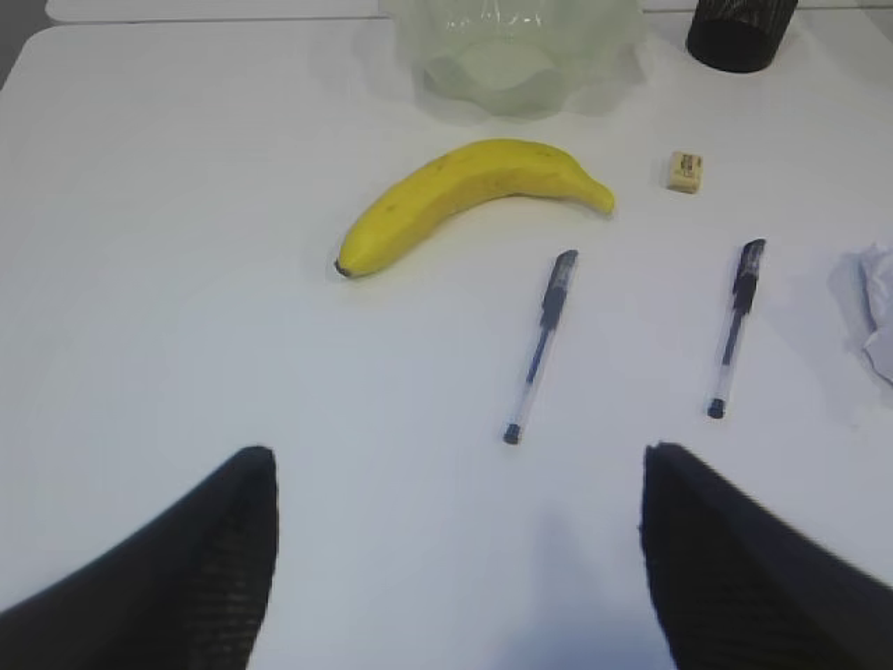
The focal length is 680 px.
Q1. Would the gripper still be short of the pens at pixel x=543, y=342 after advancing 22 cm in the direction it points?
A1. Yes.

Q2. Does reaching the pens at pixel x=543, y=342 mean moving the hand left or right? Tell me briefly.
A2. Confirmed: right.

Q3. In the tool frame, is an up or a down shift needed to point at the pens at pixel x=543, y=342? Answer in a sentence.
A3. The gripper should go down.

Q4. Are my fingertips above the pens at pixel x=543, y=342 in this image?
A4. No.

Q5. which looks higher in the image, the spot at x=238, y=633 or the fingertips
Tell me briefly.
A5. The fingertips are higher in the image.

